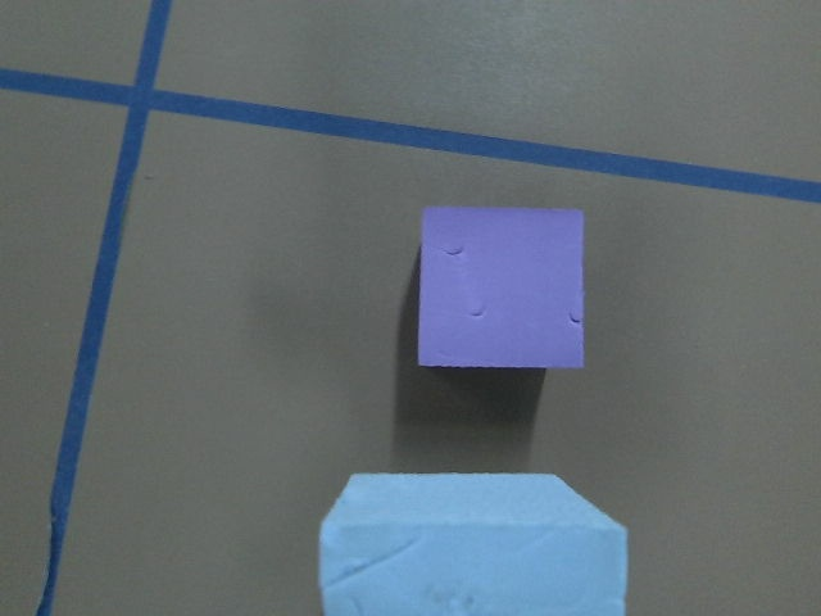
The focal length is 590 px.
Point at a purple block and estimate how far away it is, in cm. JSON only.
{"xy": [500, 288], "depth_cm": 20.5}
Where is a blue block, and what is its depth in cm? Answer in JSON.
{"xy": [471, 544], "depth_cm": 11.4}
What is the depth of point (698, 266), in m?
0.27
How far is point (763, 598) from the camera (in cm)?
24.8
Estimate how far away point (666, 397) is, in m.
0.26
